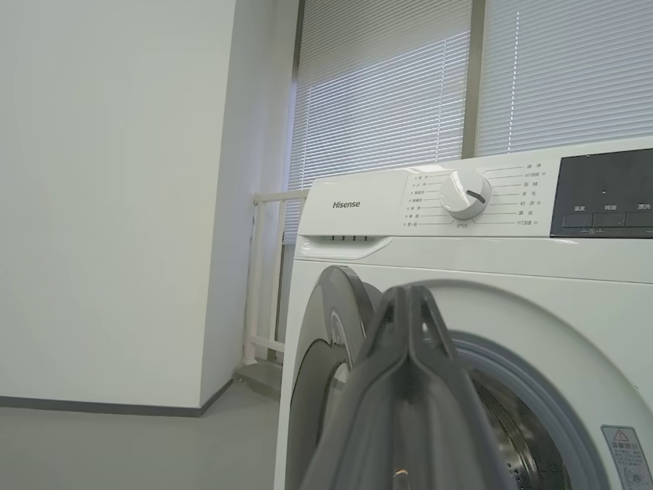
Need depth of the point at (12, 76) from the camera. I need it in metres. Format: JSON -> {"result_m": 1.44}
Give me the range from the camera to the point at (145, 200). I need it in metres. Format: JSON -> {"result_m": 1.52}
Depth to the point at (35, 187), please. I need it in metres. Format: JSON -> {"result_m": 1.46}
